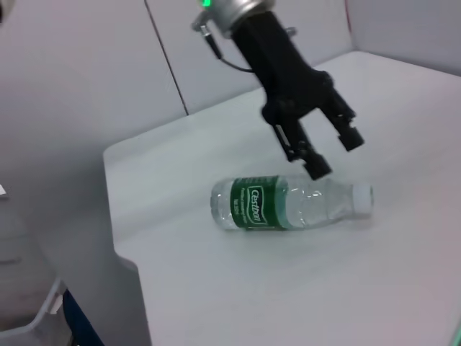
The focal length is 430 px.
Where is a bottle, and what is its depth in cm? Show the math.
Location: (281, 202)
Edges: (210, 202), (372, 202)
Size in pixels = 372 - 210 = 162 px
True size ≈ 17.6 cm
Distance from the camera = focal length * true size / size in pixels = 430 * 17.6 / 162 = 46.7 cm
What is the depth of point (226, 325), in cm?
39.6
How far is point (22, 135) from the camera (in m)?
0.826
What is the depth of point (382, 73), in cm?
81.3
